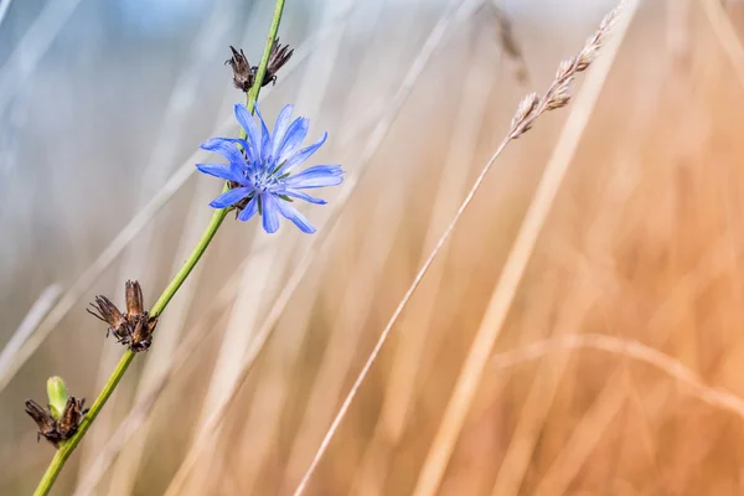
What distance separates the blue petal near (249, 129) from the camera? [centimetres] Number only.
18.4

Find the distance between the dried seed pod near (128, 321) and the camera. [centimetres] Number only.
17.7

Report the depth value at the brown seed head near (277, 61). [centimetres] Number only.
19.6

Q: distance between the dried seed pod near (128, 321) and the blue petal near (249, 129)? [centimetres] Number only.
5.1

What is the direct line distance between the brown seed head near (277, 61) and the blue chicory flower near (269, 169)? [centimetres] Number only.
2.6

